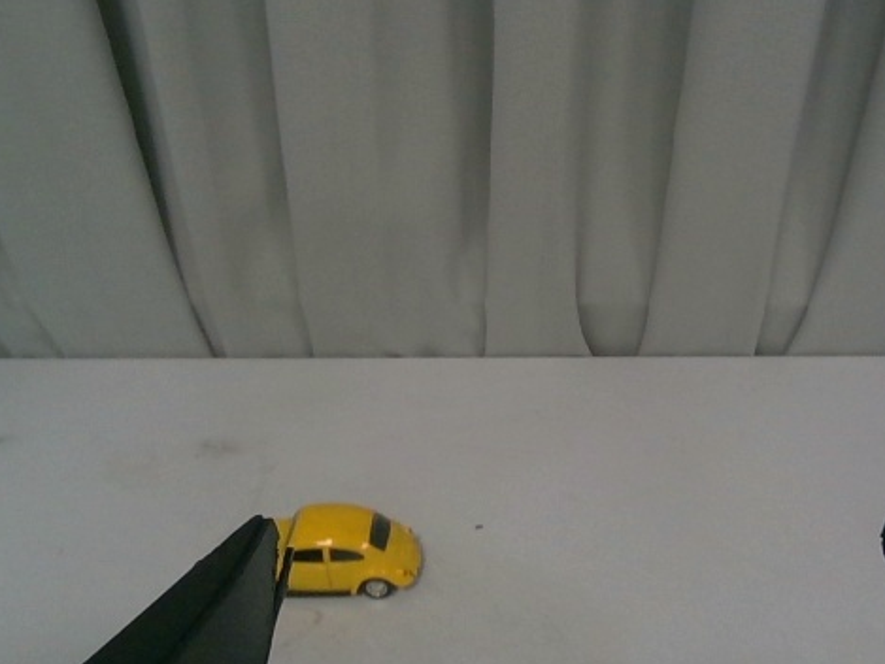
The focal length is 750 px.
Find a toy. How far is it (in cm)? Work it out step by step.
Pixel: (342, 549)
Endpoints: (346, 593), (350, 505)
Size in the image = sqrt((350 - 346)^2 + (593 - 505)^2) = 88 px
Physical size ≈ 4.6 cm
Depth = focal length * physical size / size in the image = 750 * 4.6 / 88 = 39.2 cm
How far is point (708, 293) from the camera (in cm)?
54.7
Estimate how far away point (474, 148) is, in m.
0.482
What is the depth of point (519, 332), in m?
0.569
